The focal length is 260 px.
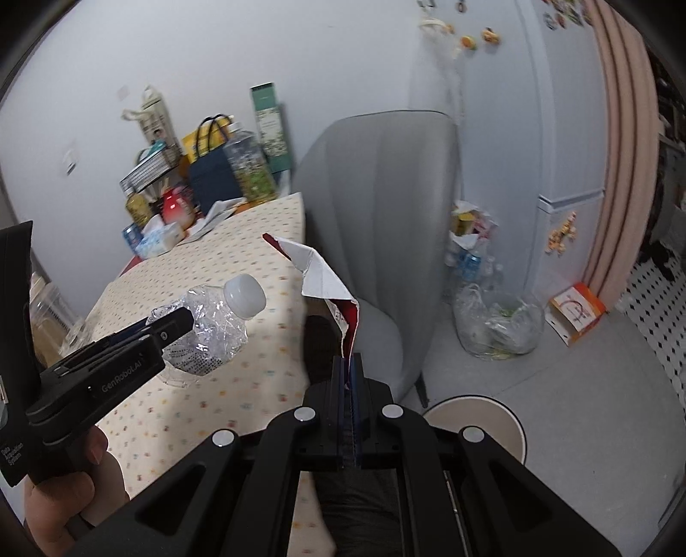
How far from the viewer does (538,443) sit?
60.5cm

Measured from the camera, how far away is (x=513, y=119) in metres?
0.57

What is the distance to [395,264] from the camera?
1.756 feet

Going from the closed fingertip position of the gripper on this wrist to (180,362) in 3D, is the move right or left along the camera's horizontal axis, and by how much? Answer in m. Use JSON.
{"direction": "left", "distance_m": 0.122}

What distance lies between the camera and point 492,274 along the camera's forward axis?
965mm

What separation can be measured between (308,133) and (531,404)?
4.367 ft

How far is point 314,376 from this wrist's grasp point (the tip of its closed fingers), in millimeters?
345

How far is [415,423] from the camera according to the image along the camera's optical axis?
0.07 meters

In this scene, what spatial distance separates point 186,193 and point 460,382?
1256mm

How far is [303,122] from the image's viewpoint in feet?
2.81

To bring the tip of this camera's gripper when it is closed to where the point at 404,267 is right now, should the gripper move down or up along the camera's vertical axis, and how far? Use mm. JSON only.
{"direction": "up", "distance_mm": 87}

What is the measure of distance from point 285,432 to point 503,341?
3.175 feet

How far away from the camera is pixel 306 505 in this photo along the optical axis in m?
0.17

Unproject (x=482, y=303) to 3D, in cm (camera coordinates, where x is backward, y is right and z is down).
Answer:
(-85.5, 50.3, 3.5)

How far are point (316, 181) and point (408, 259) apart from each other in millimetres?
323

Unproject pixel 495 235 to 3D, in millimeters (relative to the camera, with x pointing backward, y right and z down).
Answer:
(-974, 656, -249)

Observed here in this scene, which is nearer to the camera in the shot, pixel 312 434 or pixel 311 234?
pixel 312 434

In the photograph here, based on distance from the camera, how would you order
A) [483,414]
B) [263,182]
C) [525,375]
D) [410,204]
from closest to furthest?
[410,204] < [483,414] < [263,182] < [525,375]

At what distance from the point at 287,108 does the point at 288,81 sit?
11.5cm

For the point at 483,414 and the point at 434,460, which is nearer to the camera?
the point at 434,460

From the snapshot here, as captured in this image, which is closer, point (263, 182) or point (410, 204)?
point (410, 204)

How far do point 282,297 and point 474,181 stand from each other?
103.7cm

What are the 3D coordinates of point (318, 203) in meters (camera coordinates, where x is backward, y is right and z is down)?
(-0.632, -0.060, -0.226)

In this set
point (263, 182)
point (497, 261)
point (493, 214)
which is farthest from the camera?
point (497, 261)

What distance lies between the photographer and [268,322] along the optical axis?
0.29 meters

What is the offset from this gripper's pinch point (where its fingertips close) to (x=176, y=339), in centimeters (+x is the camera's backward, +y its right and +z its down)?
(-2.2, -11.3, -0.6)

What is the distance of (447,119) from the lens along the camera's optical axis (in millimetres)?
333
